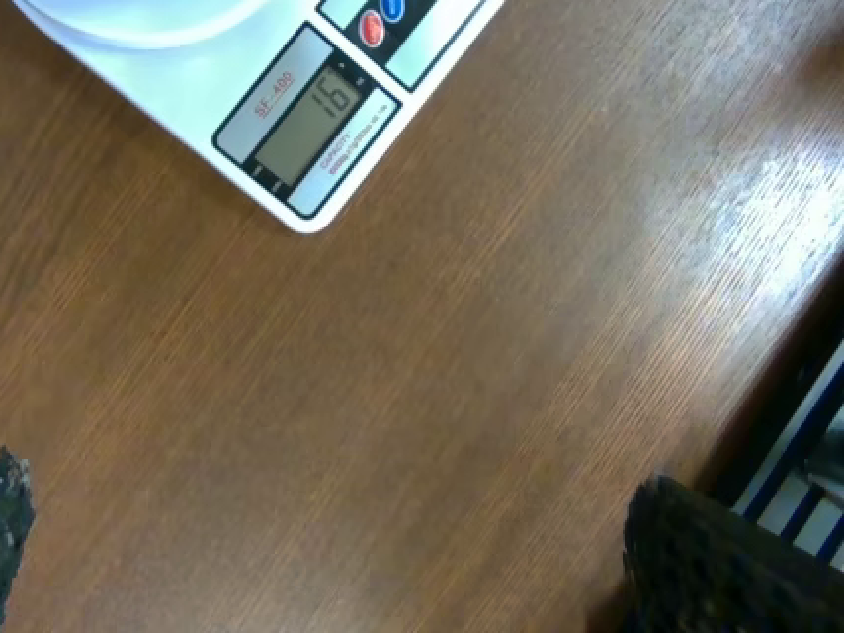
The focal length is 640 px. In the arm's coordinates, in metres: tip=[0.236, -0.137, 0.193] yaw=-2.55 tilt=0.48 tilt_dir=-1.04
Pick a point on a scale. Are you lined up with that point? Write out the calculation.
Scale: pixel (388, 40)
Going straight down, the gripper lands at: (321, 360)
Offset right in the image: about 0.028 m
Offset up in the image: about 0.144 m
Image right, in the arm's axes = (cos(yaw), sin(yaw)) = (cos(-2.55), sin(-2.55)) = (-0.830, -0.558)
Image up, in the arm's axes = (-sin(yaw), cos(yaw)) = (0.558, -0.830)
Move = offset right * image right + offset up * image up = 0.028 * (-0.830, -0.558) + 0.144 * (0.558, -0.830) = (0.057, -0.135) m
Target = tip + move = (0.236, -0.137) + (0.057, -0.135) = (0.293, -0.272) m
Length of the move = sqrt(0.057^2 + (-0.135)^2) = 0.147 m
Lined up (within 0.02 m)? 0.147 >= 0.02, so no
